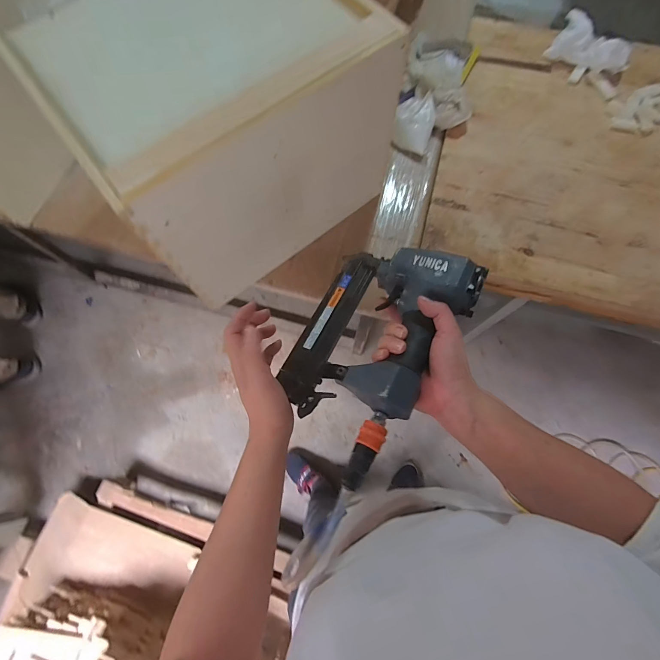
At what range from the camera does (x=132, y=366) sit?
1362 mm

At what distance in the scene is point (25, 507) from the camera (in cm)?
119.0

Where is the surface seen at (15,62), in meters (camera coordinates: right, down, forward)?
(-0.368, -0.312, 0.390)

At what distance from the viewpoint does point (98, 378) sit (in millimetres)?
1341

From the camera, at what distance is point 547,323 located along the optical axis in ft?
4.08

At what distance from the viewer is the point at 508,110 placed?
69.0 centimetres

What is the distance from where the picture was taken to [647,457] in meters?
1.25

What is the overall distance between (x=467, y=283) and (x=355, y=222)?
1.074 feet

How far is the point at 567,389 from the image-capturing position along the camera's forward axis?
4.218ft

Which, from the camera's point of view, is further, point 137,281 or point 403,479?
point 137,281

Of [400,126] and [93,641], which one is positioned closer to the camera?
[400,126]

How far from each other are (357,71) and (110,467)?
1458 mm

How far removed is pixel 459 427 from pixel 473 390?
0.124 feet

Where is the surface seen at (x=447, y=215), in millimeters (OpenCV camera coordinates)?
(221, -215, 628)

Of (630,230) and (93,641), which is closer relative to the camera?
(630,230)

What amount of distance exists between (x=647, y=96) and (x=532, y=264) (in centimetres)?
44.9

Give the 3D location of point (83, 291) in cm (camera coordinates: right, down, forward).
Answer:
(-106.5, -16.8, 144.5)

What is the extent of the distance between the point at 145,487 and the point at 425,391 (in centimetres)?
124.4

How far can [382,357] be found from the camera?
0.34 metres

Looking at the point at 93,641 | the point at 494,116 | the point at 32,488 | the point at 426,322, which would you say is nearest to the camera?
the point at 426,322

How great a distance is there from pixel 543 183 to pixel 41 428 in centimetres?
176.1

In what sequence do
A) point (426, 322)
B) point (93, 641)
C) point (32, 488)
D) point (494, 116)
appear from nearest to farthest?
point (426, 322) → point (494, 116) → point (93, 641) → point (32, 488)

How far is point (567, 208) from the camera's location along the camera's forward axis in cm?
62.4
